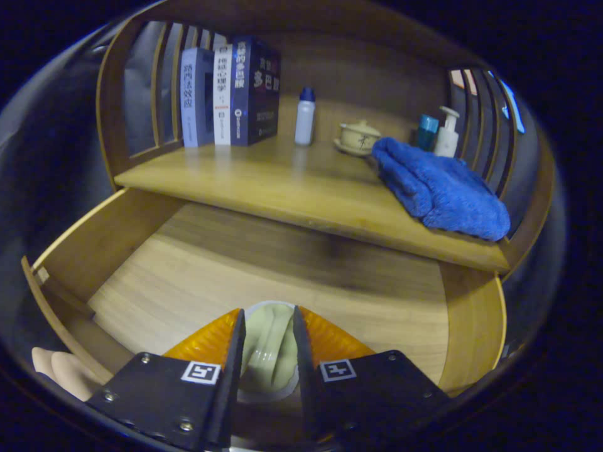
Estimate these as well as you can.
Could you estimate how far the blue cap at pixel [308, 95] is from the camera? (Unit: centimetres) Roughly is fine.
31cm
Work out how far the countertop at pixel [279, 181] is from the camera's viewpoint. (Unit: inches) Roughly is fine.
9in
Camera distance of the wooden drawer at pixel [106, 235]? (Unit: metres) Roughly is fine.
0.18m
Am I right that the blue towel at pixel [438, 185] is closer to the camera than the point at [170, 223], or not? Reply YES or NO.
YES
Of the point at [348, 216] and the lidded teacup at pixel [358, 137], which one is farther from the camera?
the lidded teacup at pixel [358, 137]
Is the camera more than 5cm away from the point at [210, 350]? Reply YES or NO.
YES
